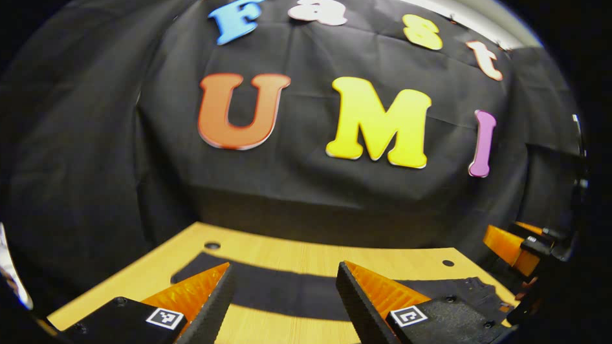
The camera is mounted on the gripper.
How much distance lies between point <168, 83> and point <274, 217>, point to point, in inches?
26.5 in
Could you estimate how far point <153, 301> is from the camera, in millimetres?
That's 66 mm.
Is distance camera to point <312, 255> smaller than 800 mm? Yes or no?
yes
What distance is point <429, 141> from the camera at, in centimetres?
Point <429, 141> sits about 61.4 cm away.
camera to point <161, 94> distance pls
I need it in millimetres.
Roughly 561 mm from the viewpoint.
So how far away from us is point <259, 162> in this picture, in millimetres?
616 mm.
